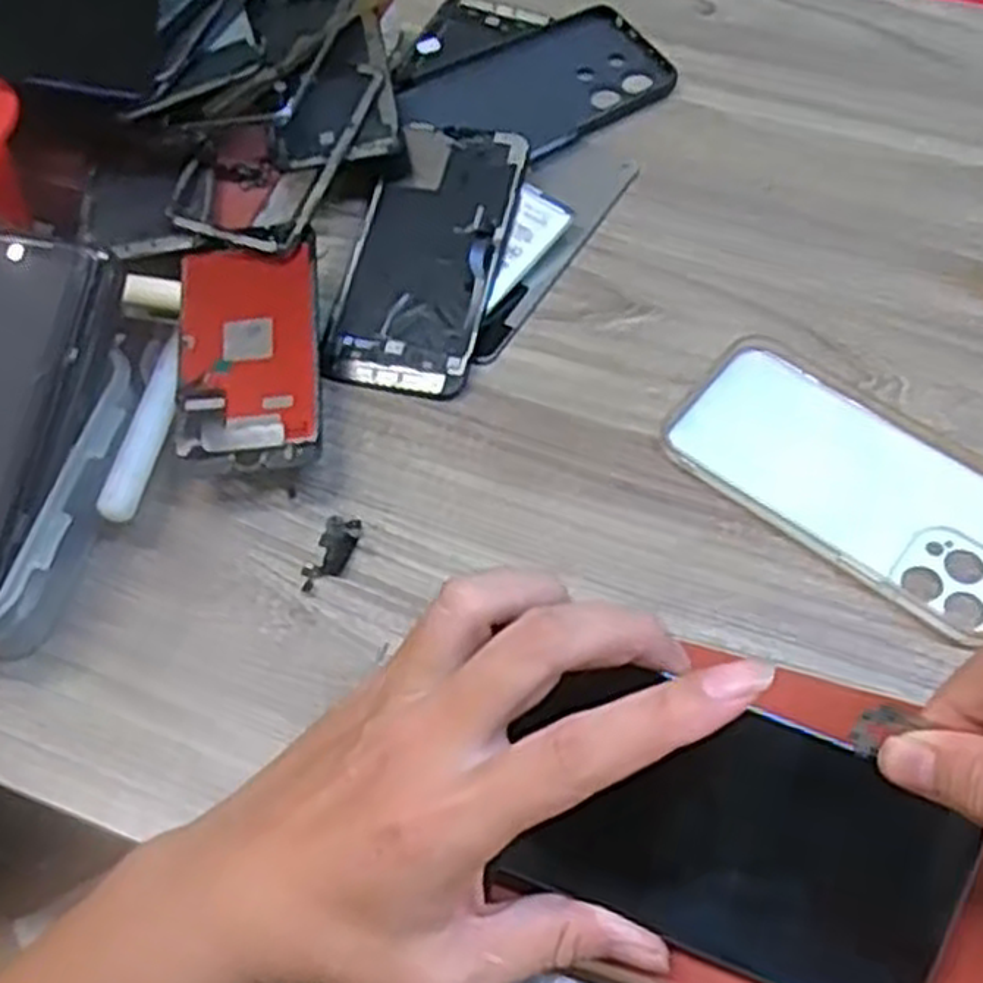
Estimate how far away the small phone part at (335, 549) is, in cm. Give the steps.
Endpoints: (347, 518), (309, 593)
Actual size ≈ 3.6 cm
Size in pixels = √((347 - 309)² + (593 - 518)²) = 84 px
Focal length ≈ 1040 px
Depth = focal length · actual size / size in pixels = 1040 · 3.6 / 84 = 44.6 cm
